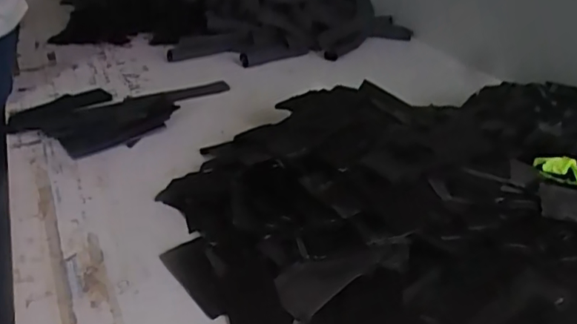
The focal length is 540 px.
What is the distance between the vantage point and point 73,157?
0.846 meters

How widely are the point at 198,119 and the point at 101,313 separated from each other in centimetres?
43.6

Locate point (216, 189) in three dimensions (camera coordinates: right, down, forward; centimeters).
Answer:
(-9.2, 3.5, 68.7)

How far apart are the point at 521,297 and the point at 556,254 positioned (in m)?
0.074

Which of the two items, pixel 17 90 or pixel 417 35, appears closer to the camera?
pixel 17 90

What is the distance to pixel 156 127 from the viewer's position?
2.925ft

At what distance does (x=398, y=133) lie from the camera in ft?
2.148

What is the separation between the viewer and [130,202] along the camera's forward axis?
71.8cm

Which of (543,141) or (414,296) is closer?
(414,296)

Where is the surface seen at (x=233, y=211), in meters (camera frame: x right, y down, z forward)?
(-0.065, 0.058, 0.637)

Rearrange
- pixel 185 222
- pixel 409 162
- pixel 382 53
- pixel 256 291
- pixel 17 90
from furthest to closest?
pixel 382 53 → pixel 17 90 → pixel 185 222 → pixel 409 162 → pixel 256 291

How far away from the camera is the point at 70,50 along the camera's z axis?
1.343 metres

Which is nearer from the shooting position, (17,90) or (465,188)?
(465,188)

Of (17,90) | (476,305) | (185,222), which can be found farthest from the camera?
(17,90)

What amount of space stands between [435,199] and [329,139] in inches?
6.79

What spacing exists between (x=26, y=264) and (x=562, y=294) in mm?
554

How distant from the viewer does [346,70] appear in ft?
3.885

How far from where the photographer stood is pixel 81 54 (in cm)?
129.2

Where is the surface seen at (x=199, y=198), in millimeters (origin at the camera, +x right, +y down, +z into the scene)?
(-113, 46, 688)

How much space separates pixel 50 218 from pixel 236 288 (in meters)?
0.291

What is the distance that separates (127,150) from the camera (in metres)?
0.852

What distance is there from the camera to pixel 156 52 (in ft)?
4.232

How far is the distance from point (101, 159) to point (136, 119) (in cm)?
8.6
